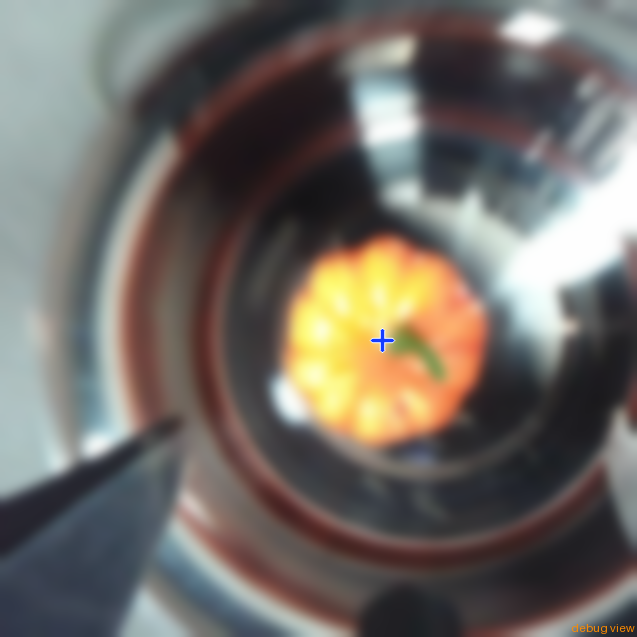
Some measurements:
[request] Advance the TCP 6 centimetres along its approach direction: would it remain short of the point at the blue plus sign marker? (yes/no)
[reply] yes
